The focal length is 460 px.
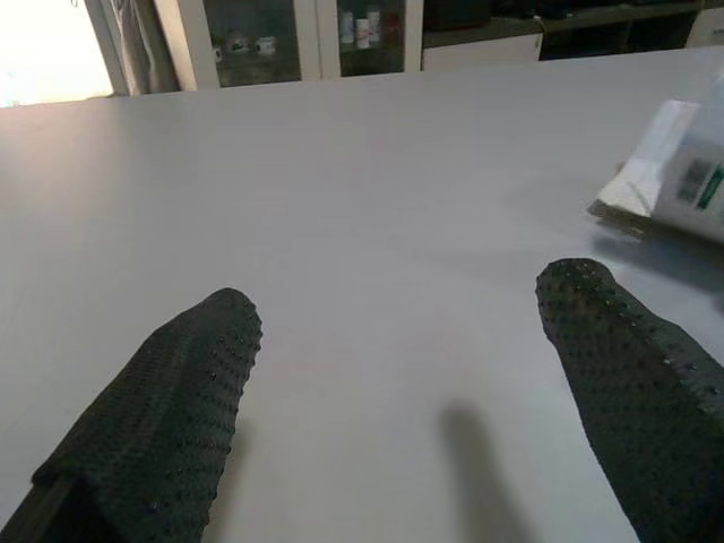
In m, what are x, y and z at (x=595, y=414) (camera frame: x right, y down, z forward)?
(0.040, 0.025, 0.079)

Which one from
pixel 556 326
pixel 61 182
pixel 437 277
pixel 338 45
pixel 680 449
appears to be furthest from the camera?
pixel 338 45

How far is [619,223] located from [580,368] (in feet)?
0.672

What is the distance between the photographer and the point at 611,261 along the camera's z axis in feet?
0.748

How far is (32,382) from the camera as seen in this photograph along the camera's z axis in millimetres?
165

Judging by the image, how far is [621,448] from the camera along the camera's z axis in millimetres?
72

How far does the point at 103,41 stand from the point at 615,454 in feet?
4.805

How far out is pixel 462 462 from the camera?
0.136m

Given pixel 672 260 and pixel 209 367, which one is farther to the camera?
pixel 672 260

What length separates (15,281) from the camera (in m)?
0.220

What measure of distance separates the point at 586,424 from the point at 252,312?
7.0 centimetres

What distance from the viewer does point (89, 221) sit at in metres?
0.272

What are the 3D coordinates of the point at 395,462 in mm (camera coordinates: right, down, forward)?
(9, 57, 136)

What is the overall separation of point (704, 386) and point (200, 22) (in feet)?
3.766

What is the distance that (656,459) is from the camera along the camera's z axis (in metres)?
0.064

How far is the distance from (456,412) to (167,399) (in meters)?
0.110

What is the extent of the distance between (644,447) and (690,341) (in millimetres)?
17

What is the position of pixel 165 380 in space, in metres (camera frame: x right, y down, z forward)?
(-0.028, 0.016, 0.064)

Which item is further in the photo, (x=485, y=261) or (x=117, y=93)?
(x=117, y=93)

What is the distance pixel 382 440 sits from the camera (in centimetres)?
14.2

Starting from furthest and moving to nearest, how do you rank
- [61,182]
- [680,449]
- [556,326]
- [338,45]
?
1. [338,45]
2. [61,182]
3. [556,326]
4. [680,449]

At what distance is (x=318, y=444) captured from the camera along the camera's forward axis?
0.461 ft

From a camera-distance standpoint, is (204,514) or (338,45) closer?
(204,514)
